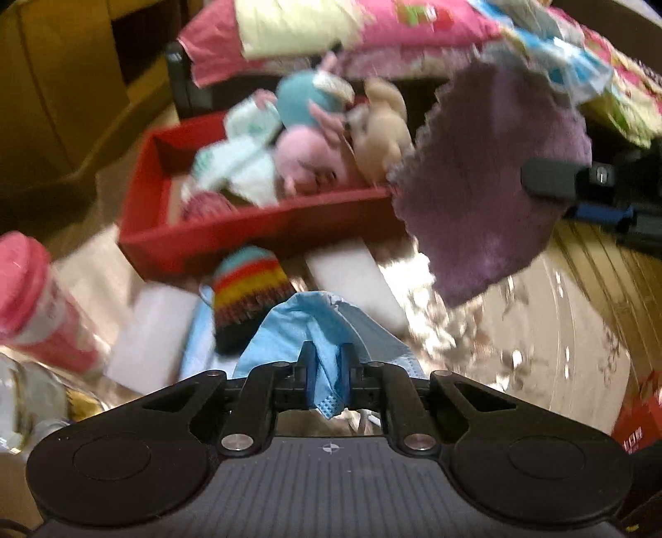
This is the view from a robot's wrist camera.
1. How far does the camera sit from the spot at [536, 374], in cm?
Maybe 25 centimeters.
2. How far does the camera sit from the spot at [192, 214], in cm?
Maybe 27 centimeters.
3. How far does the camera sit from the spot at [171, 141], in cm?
Maybe 32 centimeters.
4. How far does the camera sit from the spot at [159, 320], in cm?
Maybe 23 centimeters.
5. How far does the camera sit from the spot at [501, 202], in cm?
Maybe 12 centimeters.
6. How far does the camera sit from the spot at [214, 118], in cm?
Maybe 32 centimeters.
